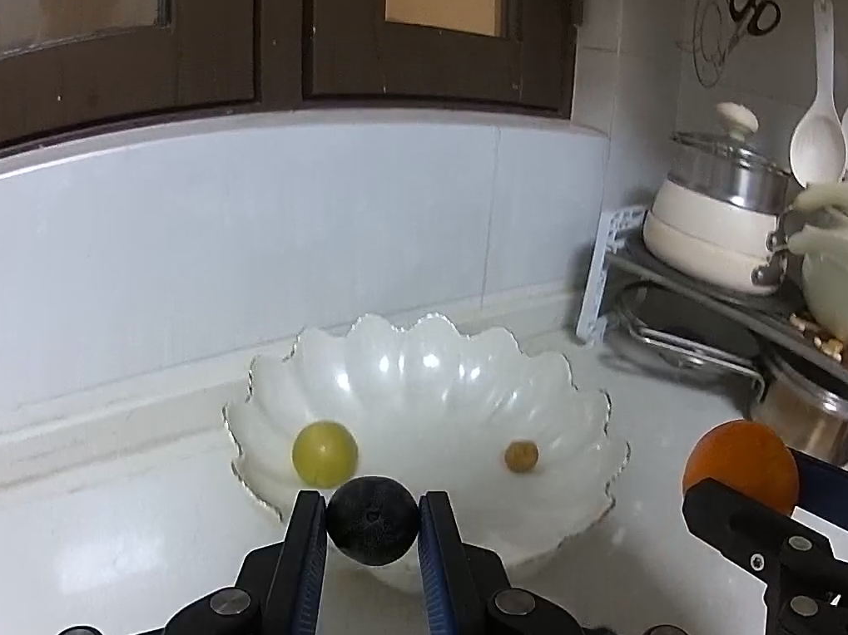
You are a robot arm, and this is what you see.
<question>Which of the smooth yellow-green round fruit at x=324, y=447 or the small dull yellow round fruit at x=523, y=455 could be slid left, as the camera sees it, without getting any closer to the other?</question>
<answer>the smooth yellow-green round fruit</answer>
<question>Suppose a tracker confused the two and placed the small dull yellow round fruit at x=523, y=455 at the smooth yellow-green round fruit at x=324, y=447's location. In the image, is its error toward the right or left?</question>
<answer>left</answer>
